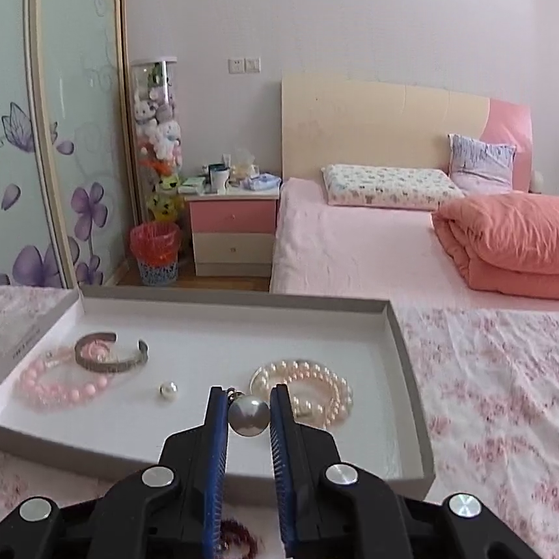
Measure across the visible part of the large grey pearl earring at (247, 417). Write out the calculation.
Physical span ≈ 1.3 cm
Endpoints: (240, 435), (257, 397)
Apparent span = √((257 - 240)² + (435 - 397)²) = 42 px
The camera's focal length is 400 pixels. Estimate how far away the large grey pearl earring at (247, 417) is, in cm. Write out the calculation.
Distance from the camera = focal length × physical span / apparent span = 400 × 1.3 / 42 = 12.4 cm
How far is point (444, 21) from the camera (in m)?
1.63
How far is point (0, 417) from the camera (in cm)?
27.4
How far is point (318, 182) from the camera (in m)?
2.02
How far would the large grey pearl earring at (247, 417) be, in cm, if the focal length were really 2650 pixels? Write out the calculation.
Distance from the camera = focal length × physical span / apparent span = 2650 × 1.3 / 42 = 82.0 cm
